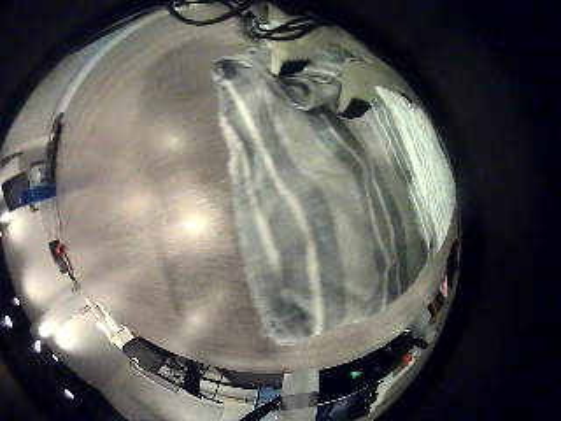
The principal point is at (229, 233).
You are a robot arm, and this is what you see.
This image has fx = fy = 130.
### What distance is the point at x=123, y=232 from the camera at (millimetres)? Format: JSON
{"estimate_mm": 132}

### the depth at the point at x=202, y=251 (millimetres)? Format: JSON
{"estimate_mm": 105}

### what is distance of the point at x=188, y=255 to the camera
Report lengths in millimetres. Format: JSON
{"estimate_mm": 111}

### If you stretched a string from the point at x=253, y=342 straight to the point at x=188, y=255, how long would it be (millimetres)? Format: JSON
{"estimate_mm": 135}

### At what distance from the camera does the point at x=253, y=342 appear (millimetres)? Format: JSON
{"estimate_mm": 130}

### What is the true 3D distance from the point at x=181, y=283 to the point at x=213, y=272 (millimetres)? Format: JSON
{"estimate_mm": 43}

